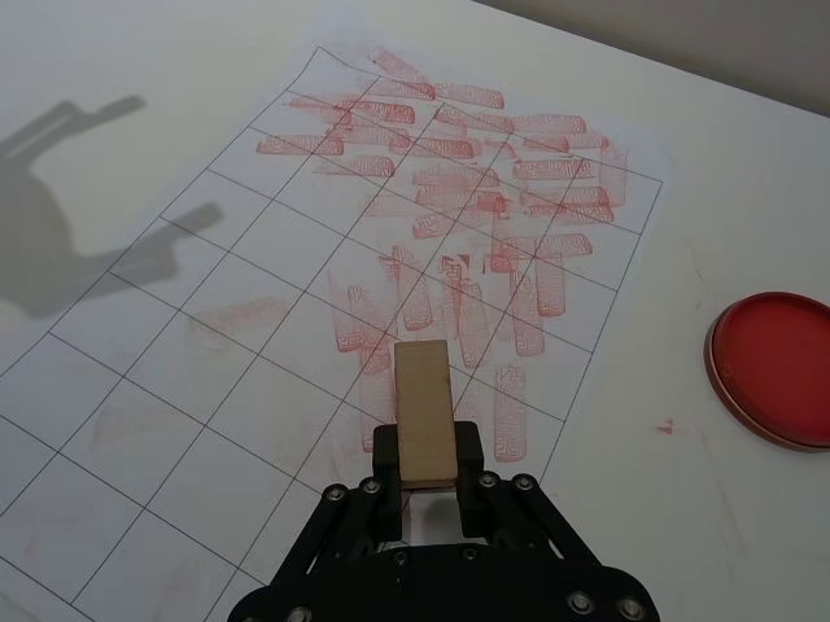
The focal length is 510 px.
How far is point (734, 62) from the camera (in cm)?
29.5
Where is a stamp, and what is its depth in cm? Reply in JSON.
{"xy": [424, 432], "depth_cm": 16.6}
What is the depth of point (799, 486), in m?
0.193
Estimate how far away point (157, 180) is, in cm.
23.3
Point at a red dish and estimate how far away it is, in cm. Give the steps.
Position in the image: (769, 371)
Endpoints: (767, 292), (767, 439)
Span in the image = 439 − 292 = 147 px
Actual span ≈ 6.2 cm
Depth = focal length × actual span / span in the image = 510 × 6.2 / 147 = 21.5 cm
